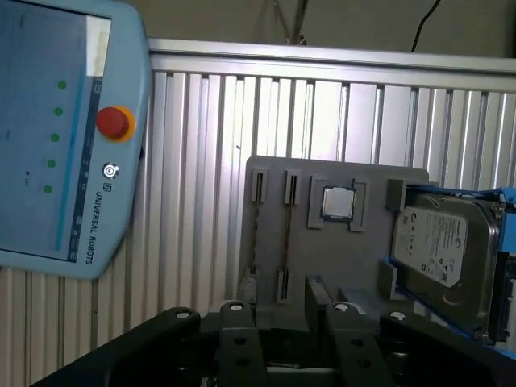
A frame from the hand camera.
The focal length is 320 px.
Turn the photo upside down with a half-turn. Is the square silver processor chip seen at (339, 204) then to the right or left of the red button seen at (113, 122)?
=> left
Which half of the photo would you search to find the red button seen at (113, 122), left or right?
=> left
